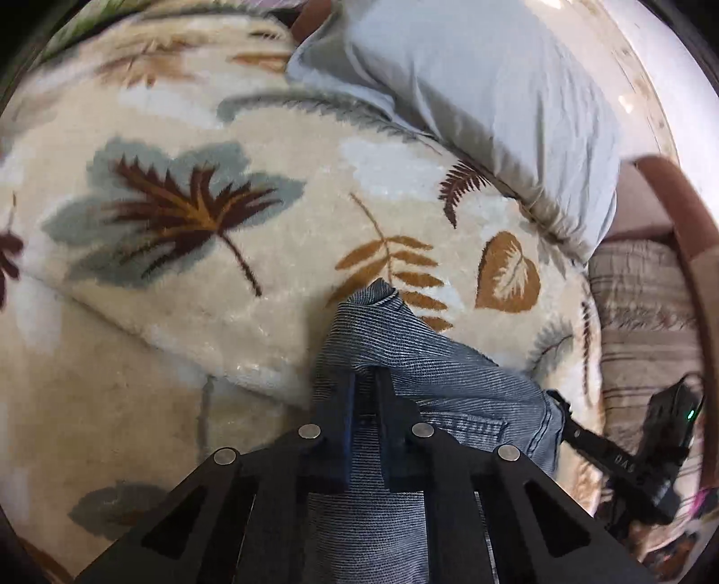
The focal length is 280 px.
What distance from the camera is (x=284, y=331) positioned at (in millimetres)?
135

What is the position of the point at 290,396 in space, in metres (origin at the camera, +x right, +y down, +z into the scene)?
(-0.034, 0.042, 0.126)

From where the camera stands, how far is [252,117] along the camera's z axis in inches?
6.58

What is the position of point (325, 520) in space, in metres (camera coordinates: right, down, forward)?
(-0.014, 0.079, 0.082)

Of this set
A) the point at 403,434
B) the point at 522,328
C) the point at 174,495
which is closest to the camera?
the point at 174,495

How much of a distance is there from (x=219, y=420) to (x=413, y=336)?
0.099m

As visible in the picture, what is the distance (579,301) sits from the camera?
39.7cm

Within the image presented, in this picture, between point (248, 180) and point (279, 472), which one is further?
point (248, 180)

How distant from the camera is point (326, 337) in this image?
5.81 inches

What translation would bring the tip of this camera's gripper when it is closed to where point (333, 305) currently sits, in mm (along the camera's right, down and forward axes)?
(-16, -36, 26)

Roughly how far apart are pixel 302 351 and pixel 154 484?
101 millimetres

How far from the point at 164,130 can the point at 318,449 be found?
8.17 inches

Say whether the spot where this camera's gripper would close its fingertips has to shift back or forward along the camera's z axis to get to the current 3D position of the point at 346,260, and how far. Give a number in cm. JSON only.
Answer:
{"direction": "forward", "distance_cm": 3.8}

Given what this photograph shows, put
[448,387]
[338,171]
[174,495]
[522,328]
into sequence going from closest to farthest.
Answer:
[174,495], [448,387], [338,171], [522,328]

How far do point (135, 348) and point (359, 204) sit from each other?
165 mm

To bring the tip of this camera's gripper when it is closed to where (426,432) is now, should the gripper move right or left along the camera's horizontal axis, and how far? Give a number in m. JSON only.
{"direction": "right", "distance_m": 0.019}

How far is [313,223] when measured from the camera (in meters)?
0.164

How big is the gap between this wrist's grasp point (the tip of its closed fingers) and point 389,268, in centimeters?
8.3

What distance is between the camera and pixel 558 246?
0.423m

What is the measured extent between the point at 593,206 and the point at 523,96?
0.285 meters

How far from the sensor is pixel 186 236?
124mm

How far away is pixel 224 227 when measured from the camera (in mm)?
136

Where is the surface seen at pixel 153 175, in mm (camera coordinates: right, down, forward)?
(-122, -77, 117)

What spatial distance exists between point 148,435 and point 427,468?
0.370 feet

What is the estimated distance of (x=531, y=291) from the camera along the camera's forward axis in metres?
0.289

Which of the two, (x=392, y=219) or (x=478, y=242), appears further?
(x=478, y=242)

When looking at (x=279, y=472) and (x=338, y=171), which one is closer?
(x=279, y=472)
